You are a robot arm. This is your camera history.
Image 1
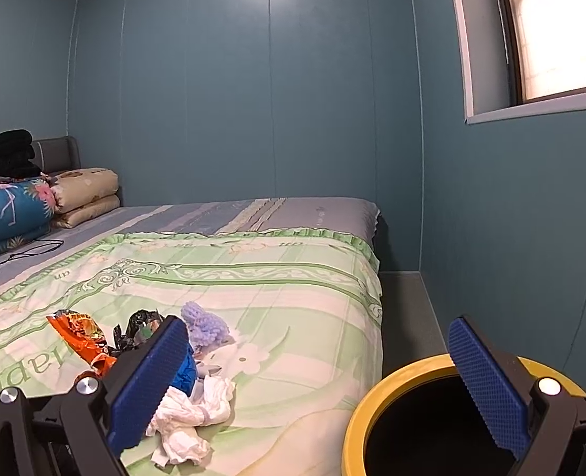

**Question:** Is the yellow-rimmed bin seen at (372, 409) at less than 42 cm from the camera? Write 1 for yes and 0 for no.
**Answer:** 1

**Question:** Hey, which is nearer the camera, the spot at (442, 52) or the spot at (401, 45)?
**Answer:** Closer: the spot at (442, 52)

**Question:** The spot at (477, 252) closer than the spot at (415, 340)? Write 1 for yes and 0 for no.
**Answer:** 1

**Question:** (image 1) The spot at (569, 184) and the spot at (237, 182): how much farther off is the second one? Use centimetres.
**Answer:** 161.3 cm farther.

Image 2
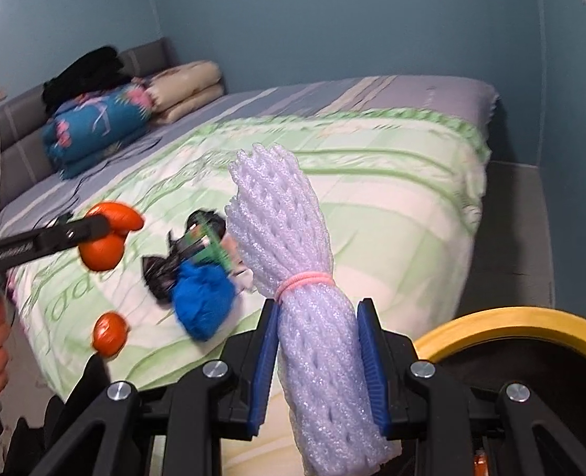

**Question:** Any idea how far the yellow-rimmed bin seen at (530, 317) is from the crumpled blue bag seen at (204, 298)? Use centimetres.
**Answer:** Best guess: 31.2 cm.

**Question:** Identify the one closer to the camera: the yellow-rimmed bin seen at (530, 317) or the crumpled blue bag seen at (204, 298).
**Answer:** Pretty sure it's the yellow-rimmed bin.

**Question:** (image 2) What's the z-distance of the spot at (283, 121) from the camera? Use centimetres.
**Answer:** The depth is 99.6 cm.

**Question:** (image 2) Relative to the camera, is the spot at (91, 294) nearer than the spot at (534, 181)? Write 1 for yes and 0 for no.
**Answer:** 1

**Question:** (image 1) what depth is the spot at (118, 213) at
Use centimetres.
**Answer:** 194.5 cm, roughly.

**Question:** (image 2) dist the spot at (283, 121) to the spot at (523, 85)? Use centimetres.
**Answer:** About 122.8 cm, straight-line.

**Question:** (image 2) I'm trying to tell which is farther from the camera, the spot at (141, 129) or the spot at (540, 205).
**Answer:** the spot at (141, 129)

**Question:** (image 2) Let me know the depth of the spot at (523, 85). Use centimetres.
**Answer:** Looks like 116.0 cm.

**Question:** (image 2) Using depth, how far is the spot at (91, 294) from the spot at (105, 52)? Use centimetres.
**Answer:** About 169.4 cm.

